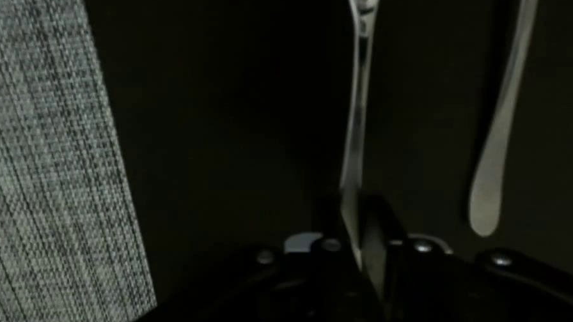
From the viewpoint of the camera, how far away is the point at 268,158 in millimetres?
197

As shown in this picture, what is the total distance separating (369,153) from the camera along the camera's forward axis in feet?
0.65

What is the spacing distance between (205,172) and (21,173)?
7.7 centimetres

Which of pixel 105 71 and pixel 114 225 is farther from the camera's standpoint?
pixel 114 225

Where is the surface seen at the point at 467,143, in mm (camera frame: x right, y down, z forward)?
(75, -7, 200)

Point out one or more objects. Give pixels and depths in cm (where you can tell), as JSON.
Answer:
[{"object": "metal fork", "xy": [354, 165]}, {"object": "metal spoon", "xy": [490, 186], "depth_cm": 20.7}, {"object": "black table", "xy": [234, 105], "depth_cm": 18.6}, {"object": "gray woven placemat", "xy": [11, 155], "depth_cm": 18.7}]

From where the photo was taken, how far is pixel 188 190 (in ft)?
0.66

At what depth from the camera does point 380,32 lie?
0.18 metres

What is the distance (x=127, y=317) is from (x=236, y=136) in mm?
111

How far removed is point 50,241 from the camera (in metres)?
0.21

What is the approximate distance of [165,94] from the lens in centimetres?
18.2

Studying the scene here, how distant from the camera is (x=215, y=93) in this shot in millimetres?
183

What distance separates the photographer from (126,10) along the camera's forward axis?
0.551 ft

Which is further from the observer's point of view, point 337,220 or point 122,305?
point 122,305

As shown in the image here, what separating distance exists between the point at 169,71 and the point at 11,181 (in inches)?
3.31

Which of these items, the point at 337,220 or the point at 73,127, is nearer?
the point at 337,220

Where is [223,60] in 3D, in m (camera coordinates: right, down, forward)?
(-0.024, -0.038, 0.178)

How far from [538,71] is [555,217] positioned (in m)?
0.07
